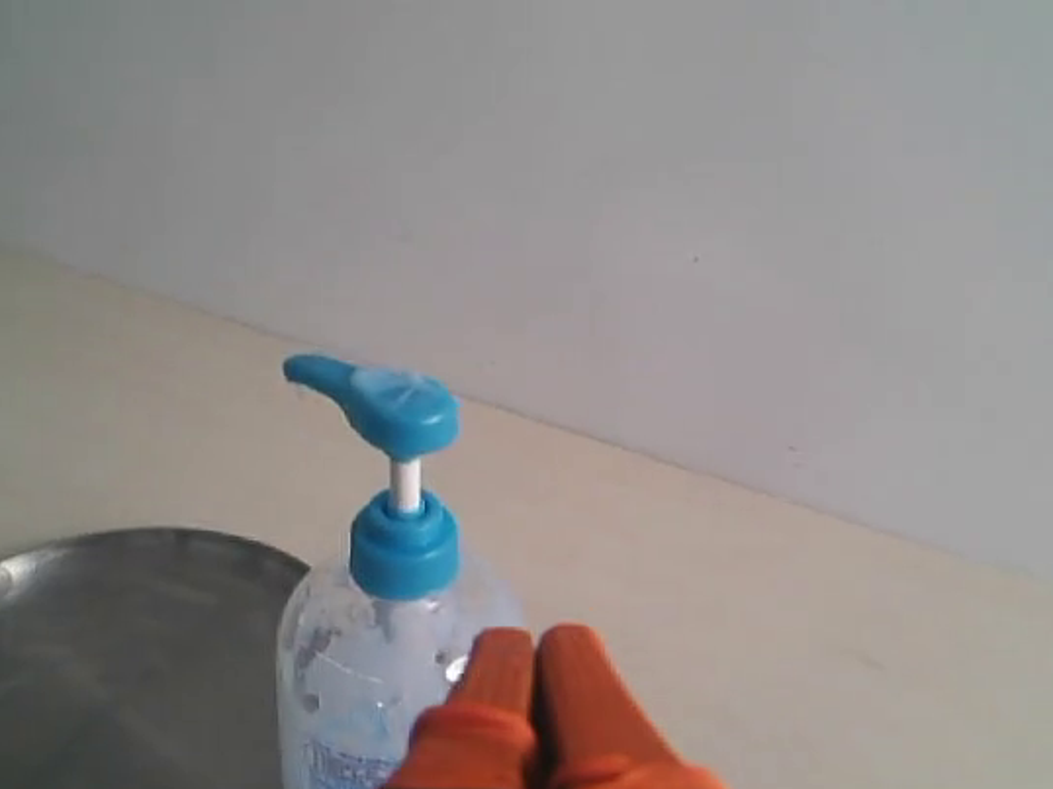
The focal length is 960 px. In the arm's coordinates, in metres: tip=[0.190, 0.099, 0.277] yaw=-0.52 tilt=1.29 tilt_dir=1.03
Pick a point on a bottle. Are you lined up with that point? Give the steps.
Bottle: at (380, 625)
Going straight down, the gripper lands: below the picture
Offset right in the picture ≈ -0.035 m
Offset up in the picture ≈ 0.131 m
Picture right, in the arm's axes = (cos(yaw), sin(yaw)) = (cos(-0.52), sin(-0.52)) = (0.868, -0.497)
Picture up, in the arm's axes = (-sin(yaw), cos(yaw)) = (0.497, 0.868)
Move = offset right × picture right + offset up × picture up = -0.035 × (0.868, -0.497) + 0.131 × (0.497, 0.868) = (0.035, 0.131) m
Target = tip + move = (0.190, 0.099) + (0.035, 0.131) = (0.225, 0.230) m
Distance to move = √(0.035² + 0.131²) = 0.136 m
Lined up (within 0.02 m)? 0.136 ≥ 0.02, so no
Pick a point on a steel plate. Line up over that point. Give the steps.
Steel plate: at (89, 744)
Going straight down, the gripper lands: below the picture
Offset right in the picture ≈ -0.184 m
Offset up in the picture ≈ 0.213 m
Picture right, in the arm's axes = (cos(yaw), sin(yaw)) = (cos(-0.52), sin(-0.52)) = (0.868, -0.497)
Picture up, in the arm's axes = (-sin(yaw), cos(yaw)) = (0.497, 0.868)
Move = offset right × picture right + offset up × picture up = -0.184 × (0.868, -0.497) + 0.213 × (0.497, 0.868) = (-0.054, 0.276) m
Target = tip + move = (0.190, 0.099) + (-0.054, 0.276) = (0.136, 0.375) m
Distance to move = √((-0.054)² + 0.276²) = 0.281 m
Lined up already (within 0.02 m)? 0.281 ≥ 0.02, so no
